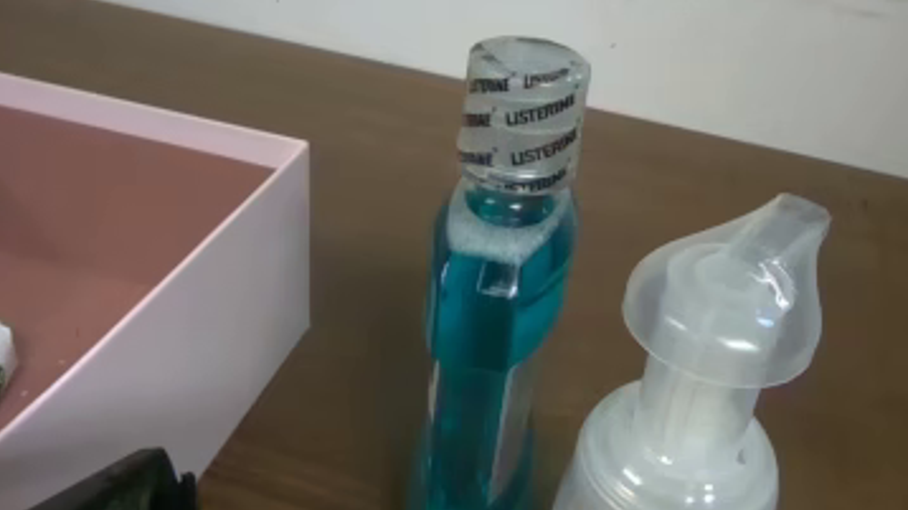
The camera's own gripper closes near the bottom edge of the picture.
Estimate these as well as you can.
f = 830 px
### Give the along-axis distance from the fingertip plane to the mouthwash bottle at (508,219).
11.8 centimeters

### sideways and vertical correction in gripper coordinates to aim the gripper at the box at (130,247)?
Left by 19.8 centimeters, down by 10.0 centimeters

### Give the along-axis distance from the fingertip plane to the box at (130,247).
24.5 centimeters

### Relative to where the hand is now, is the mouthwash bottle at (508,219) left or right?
Left

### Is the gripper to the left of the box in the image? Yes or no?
No

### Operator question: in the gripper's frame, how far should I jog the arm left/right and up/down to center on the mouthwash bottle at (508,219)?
Left by 1.8 centimeters, down by 2.3 centimeters

